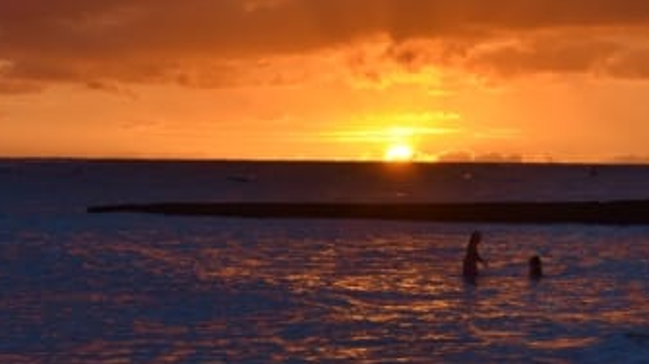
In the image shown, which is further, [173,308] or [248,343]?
[173,308]

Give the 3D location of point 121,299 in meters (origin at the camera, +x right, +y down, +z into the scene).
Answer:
(-6.07, 3.50, 42.99)

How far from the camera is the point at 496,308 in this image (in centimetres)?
3935

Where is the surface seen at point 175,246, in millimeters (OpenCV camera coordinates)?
(-7406, 3220, 71476)

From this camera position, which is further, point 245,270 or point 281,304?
point 245,270

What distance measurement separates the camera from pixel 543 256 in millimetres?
63454

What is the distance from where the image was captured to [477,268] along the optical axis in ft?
173

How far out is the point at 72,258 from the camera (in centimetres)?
6228

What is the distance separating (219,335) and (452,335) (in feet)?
17.4

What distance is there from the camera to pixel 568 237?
7944 cm

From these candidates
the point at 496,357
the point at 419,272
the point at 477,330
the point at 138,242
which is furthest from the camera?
the point at 138,242

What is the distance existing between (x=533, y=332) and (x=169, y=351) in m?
8.60

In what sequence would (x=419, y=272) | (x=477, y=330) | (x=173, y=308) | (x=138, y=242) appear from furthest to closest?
(x=138, y=242) → (x=419, y=272) → (x=173, y=308) → (x=477, y=330)

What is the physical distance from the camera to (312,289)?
150ft

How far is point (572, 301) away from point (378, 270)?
14.4 m

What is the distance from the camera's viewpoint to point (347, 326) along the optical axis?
35.0 meters

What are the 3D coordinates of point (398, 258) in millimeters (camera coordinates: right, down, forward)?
(3170, 3295, 62517)

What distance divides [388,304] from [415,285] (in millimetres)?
7182

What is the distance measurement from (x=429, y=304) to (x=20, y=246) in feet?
119

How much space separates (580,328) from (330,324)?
5.97m

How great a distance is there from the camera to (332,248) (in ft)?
228

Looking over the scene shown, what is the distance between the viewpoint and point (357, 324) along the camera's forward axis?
35342mm
